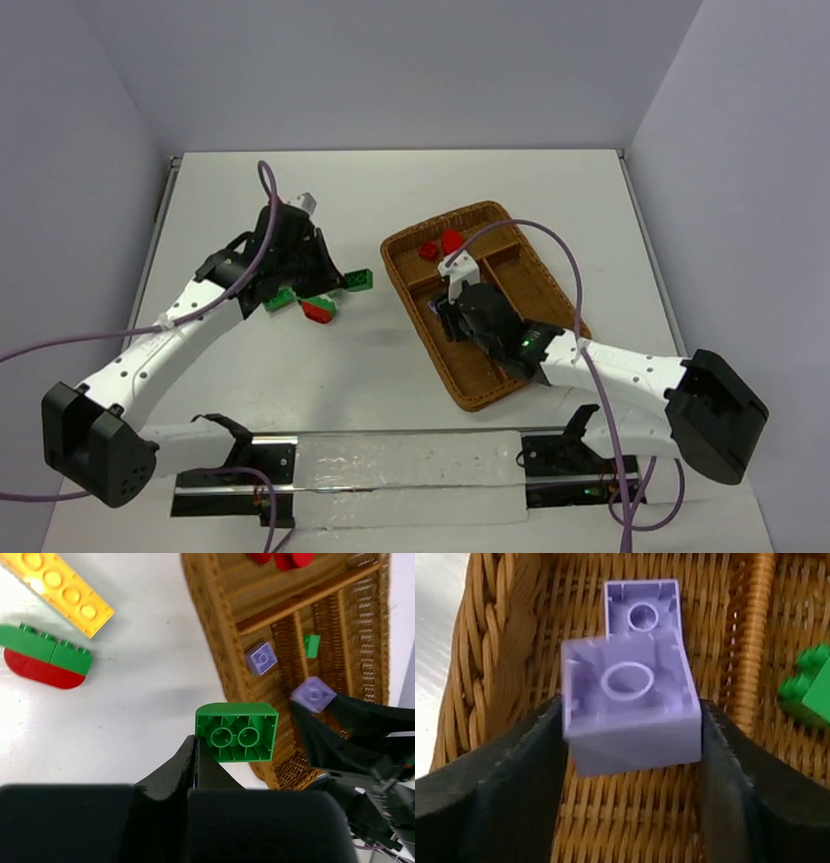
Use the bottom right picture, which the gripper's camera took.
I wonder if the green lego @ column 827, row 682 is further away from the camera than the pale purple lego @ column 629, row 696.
yes
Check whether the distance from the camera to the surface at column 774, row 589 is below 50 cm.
yes
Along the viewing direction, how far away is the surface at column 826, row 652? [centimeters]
20.1 cm
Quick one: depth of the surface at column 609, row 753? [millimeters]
137 mm
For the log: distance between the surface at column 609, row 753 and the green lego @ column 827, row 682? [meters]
0.107 m
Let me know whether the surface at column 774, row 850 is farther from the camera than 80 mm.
no
